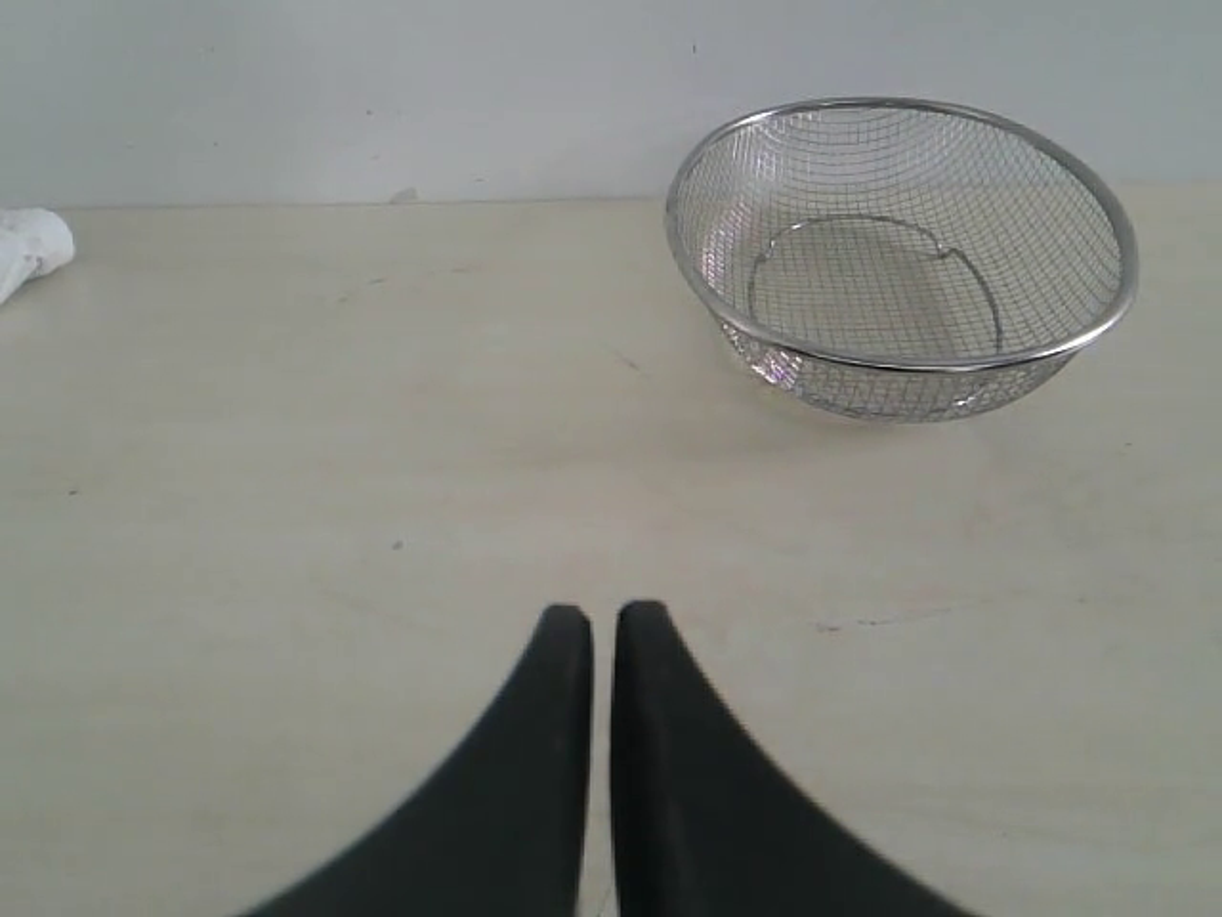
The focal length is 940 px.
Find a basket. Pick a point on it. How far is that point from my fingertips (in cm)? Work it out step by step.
Where the fingertips would meet: pixel (603, 669), depth ≈ 12.0 cm
Basket: pixel (898, 249), depth ≈ 56.8 cm
Forward = object depth − fingertip depth = 56.8 − 12.0 = 44.8 cm
Right of the fingertips ≈ 17.6 cm
Down from the fingertips ≈ -13.4 cm
Straight-line distance = √(forward² + right² + down²) = √(44.8² + 17.6² + (-13.4)²) = 50.0 cm
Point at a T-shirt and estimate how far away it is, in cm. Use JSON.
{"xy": [29, 245], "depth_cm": 59.7}
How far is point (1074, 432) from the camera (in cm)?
42.4
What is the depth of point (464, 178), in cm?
67.5
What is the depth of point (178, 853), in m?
0.289
